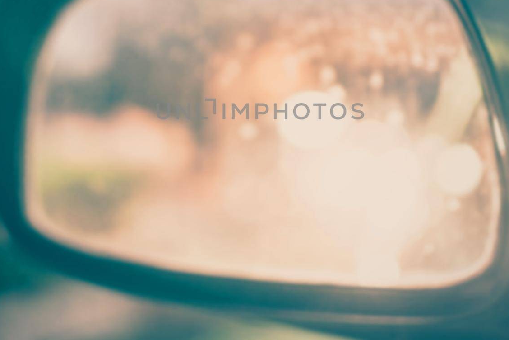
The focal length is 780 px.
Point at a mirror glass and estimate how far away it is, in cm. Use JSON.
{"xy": [266, 131], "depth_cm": 28.6}
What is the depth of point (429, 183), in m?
0.227
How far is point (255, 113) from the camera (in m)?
0.280
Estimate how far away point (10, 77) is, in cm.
28.6
